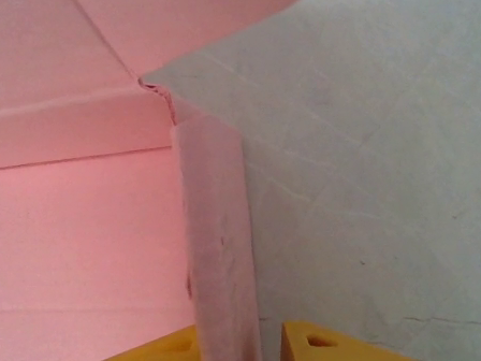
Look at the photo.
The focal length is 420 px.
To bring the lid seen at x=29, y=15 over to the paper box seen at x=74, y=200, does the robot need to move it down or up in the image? down
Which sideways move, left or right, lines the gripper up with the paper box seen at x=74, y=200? left
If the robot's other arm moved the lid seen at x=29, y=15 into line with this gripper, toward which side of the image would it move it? right
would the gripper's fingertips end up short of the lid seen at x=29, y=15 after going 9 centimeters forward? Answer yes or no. no
